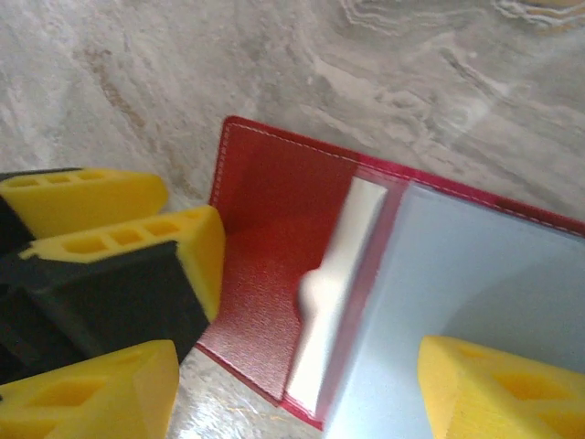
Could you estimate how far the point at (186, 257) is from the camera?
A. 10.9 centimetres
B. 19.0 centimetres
A.

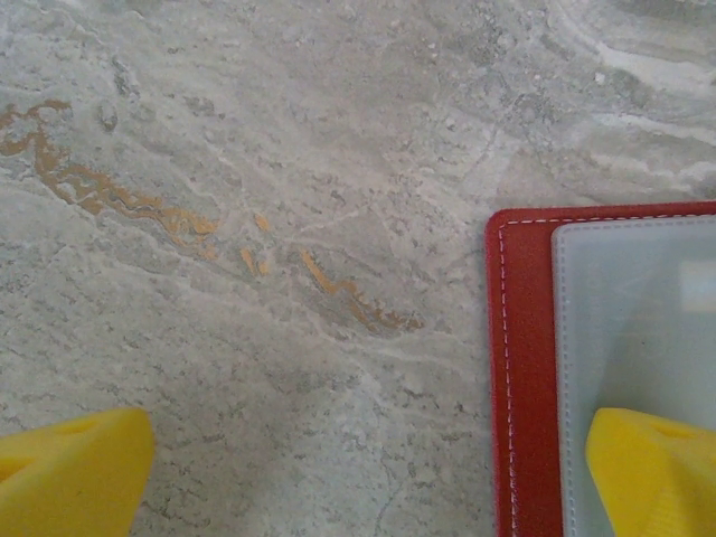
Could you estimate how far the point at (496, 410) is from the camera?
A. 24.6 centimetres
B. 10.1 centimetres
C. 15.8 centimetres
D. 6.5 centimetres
B.

